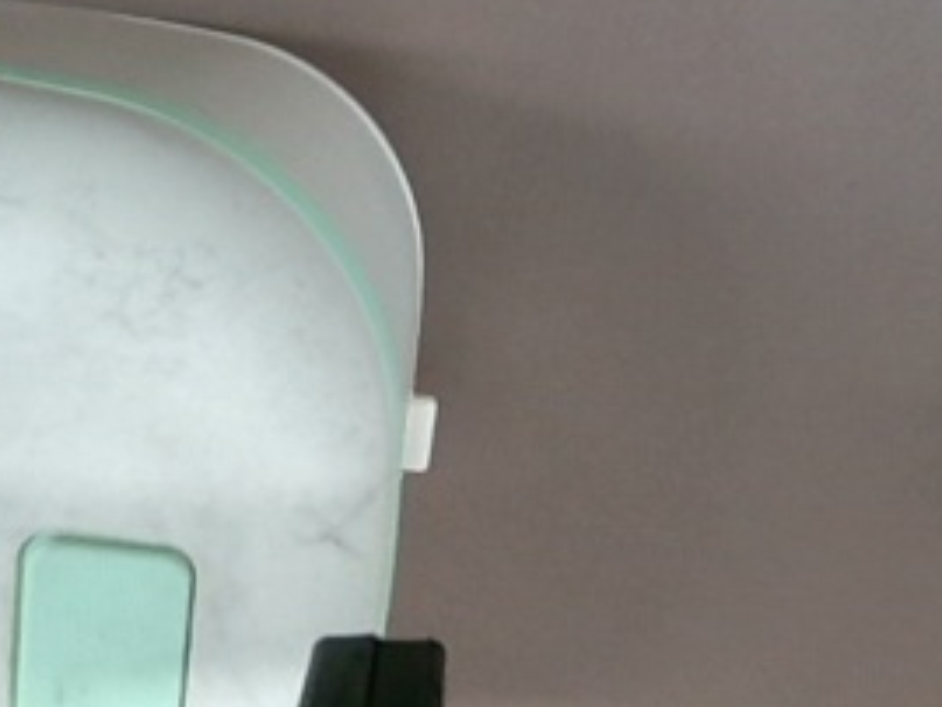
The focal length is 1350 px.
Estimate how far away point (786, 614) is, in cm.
39.7
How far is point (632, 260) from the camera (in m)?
0.374
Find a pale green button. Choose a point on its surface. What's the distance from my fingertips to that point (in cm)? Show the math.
Where the fingertips would meet: pixel (386, 679), depth ≈ 15.5 cm
Pale green button: pixel (99, 652), depth ≈ 20.0 cm
Forward = object depth − fingertip depth = 20.0 − 15.5 = 4.5 cm
Right of the fingertips ≈ -4.6 cm
Down from the fingertips ≈ 1.2 cm
Total distance = √(forward² + right² + down²) = √(4.5² + (-4.6)² + 1.2²) = 6.5 cm
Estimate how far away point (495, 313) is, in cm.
37.9
